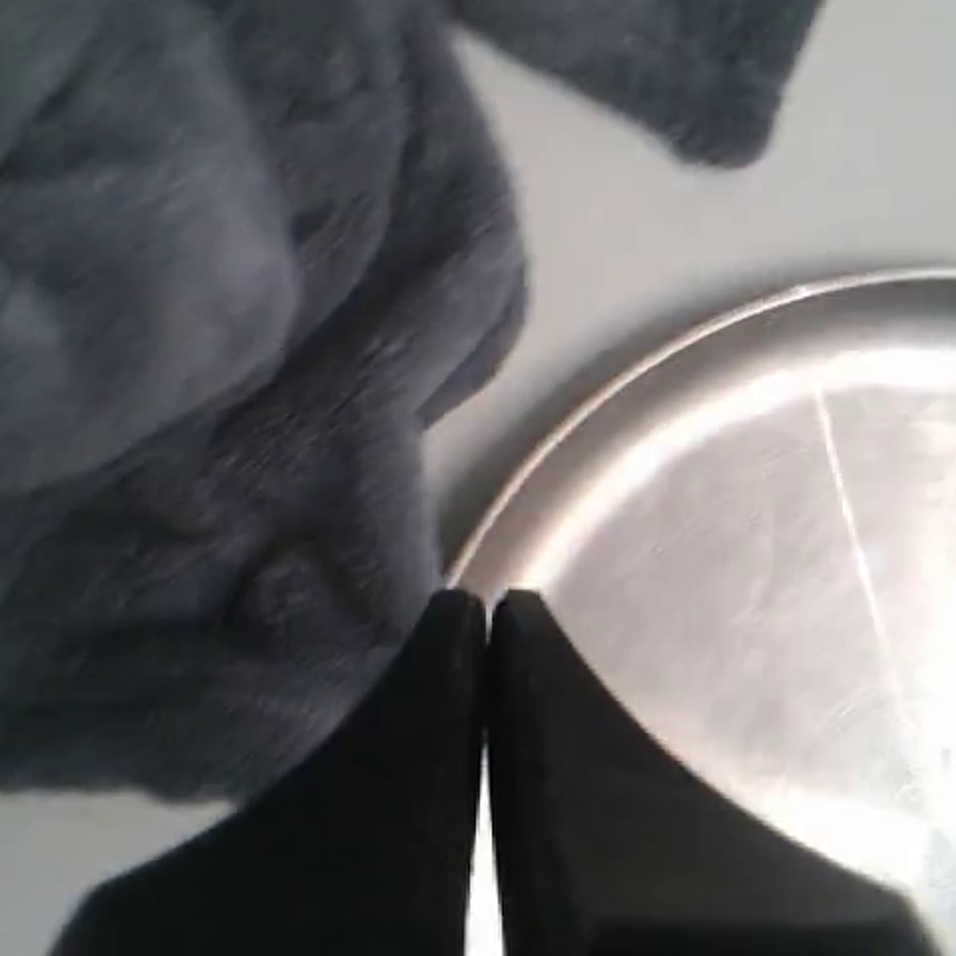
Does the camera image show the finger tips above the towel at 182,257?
no

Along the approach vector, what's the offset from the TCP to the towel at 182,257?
roughly 0.060 metres

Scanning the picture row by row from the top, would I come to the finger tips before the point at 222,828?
yes

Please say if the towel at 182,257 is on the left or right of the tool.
left

